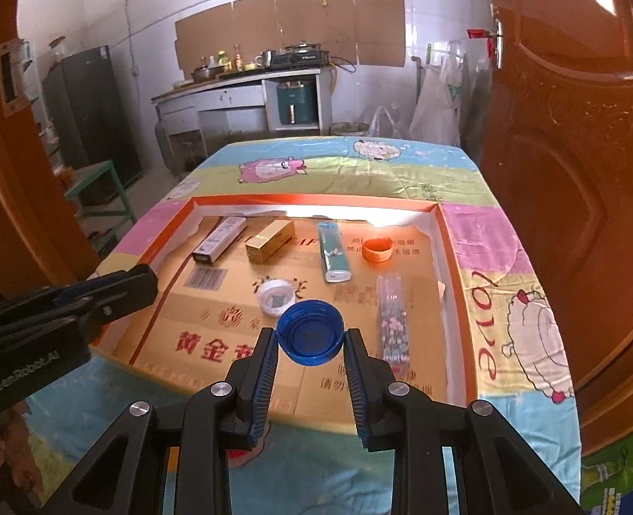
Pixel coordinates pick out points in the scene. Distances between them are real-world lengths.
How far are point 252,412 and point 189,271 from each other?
0.732 ft

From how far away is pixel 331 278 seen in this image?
23.6 cm

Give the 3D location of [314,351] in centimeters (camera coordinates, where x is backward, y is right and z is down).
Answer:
(-11.8, -0.1, 4.1)

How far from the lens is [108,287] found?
0.379 feet

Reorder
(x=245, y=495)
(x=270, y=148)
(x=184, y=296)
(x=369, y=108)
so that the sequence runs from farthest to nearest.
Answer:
1. (x=369, y=108)
2. (x=270, y=148)
3. (x=184, y=296)
4. (x=245, y=495)

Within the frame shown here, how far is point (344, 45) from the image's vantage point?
151.6 centimetres

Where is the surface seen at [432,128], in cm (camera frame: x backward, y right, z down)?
(-118.3, 57.5, -64.1)

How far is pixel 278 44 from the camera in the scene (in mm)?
1572

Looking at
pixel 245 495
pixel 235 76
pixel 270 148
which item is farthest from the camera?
pixel 235 76

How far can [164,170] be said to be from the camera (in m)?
2.310

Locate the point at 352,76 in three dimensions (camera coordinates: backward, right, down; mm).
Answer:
(-1627, 252, -1265)

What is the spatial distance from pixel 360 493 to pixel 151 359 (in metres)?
0.189

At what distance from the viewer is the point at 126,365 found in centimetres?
15.8

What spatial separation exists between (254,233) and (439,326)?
216mm

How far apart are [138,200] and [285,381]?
92.01 inches

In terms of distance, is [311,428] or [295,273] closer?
[311,428]

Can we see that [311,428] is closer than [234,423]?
No

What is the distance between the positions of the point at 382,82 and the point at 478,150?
2.865ft

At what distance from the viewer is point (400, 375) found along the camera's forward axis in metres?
0.172

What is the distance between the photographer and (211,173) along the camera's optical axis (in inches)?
18.51

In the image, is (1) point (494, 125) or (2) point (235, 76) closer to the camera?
(1) point (494, 125)

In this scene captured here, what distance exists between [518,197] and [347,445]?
0.785m

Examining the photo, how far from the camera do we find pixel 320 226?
0.949 feet
